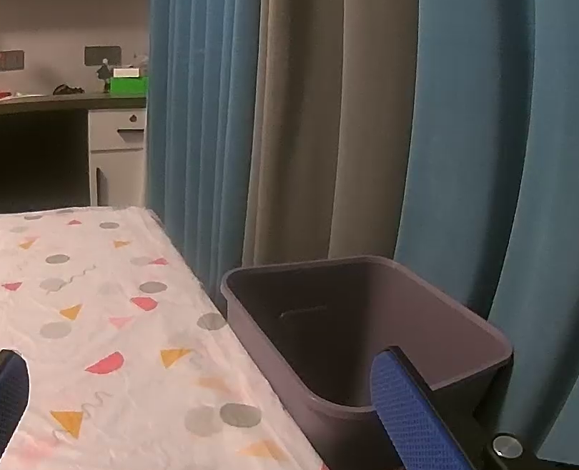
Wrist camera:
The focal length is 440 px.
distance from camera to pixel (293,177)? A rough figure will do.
Looks like 0.63 m.
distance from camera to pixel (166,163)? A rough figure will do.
Looks like 1.28 m.
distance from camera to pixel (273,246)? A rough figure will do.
Looks like 0.67 m.
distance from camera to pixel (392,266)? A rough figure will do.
Looks like 0.53 m.
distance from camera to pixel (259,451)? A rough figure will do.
Looks like 0.28 m.
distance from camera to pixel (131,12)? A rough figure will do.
Looks like 1.81 m.
